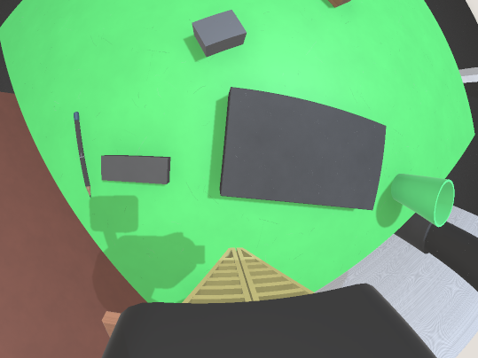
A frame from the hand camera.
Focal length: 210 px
Query: Estimate the vertical offset, in the gripper frame, from the end-effector axis to the cup. In meters, please. Reply in plain English.
Result: I'd say 0.026 m up.
Query: Moving forward 0.024 m along where it's aimed, does the hand stay short of the cup? (Y/N)
Result: Y
Query: To center the box @ column 299, row 151 on the gripper's axis, what sideways and vertical motion is required in meters? Reply in plain English.
Result: 0.081 m right and 0.062 m up should do it.
Query: Report the distance the pencil lies ahead of the fingertips along the gripper's heading. In meters, please. Reply in plain English.
Result: 0.132 m or so.
Query: Vertical offset of the pencil w.r.t. gripper axis, gripper frame. In meters, please. Reply in plain English.
Result: Move 0.065 m up.
Query: how far are the fingertips from the block @ column 219, row 33 in meters? Reply in plain English.
Result: It measures 0.222 m.
Query: Relative to the gripper's current aim, how far over and up or down is point column 343, row 128 in meters? Reply in plain English.
Result: Slide 0.140 m right and 0.094 m up.
